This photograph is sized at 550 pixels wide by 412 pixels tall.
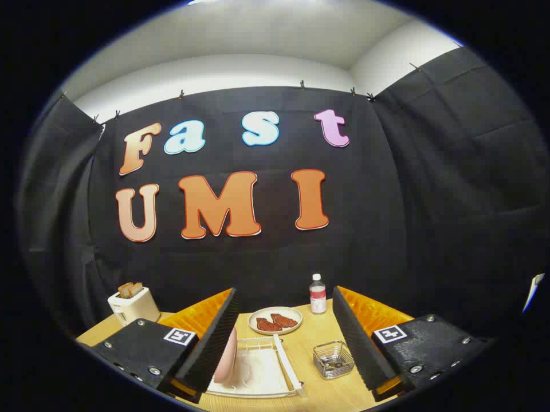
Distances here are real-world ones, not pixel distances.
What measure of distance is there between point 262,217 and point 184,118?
0.71 metres

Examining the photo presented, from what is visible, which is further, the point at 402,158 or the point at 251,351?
the point at 402,158

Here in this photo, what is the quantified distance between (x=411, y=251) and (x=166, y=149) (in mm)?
1326

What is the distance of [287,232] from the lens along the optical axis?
756mm

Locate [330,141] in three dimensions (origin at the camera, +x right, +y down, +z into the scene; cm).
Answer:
(27.0, -37.1, 85.6)

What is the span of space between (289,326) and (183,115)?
45.92 inches

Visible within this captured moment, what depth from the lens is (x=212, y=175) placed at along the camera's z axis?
2.495 feet

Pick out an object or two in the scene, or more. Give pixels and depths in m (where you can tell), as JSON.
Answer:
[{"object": "pink plate", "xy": [226, 357]}, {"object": "white cap", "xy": [317, 277], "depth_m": 0.577}, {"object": "wooden table", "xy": [316, 394]}, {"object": "white dish rack", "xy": [262, 372]}, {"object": "small wire basket", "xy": [333, 359]}]

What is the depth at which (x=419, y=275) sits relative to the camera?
0.66 m

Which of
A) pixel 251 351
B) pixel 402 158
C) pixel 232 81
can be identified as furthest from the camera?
pixel 232 81

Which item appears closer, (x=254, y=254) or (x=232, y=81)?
(x=254, y=254)

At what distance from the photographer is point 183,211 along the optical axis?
2.374 feet

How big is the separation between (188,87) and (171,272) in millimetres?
1241

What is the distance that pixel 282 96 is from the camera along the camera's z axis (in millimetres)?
875

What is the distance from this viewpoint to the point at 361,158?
84.8 centimetres

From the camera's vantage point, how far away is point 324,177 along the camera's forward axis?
814 mm

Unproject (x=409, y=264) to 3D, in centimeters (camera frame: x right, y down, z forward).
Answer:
(67.4, 33.0, 72.3)

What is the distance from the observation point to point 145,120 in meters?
0.77
